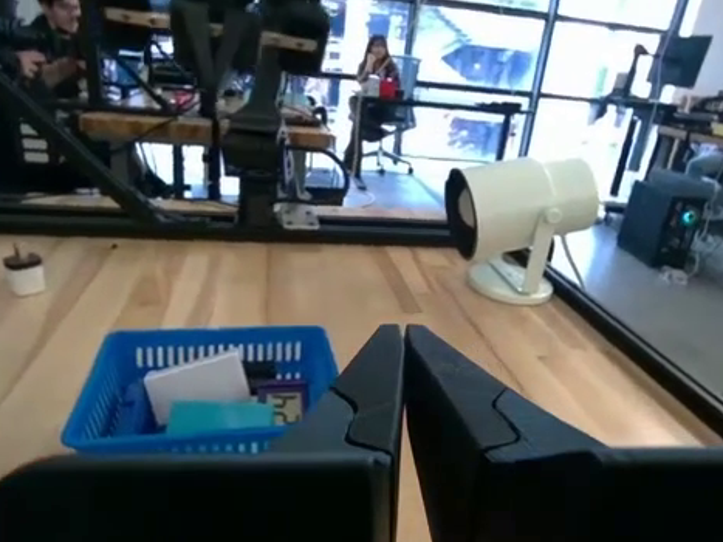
Operator: So how far away from us is the point at 112,254 in this picture?
1: 127 millimeters
2: 278 millimeters
3: 58 millimeters
4: 606 millimeters
Robot: 4
Operator: i need the depth for the point at 237,149
1: 631 millimeters
2: 386 millimeters
Robot: 1
Operator: What is the distance between the point at 237,149 and the point at 386,82, measured point to point?
1: 3190 millimeters
2: 6987 millimeters
Robot: 1
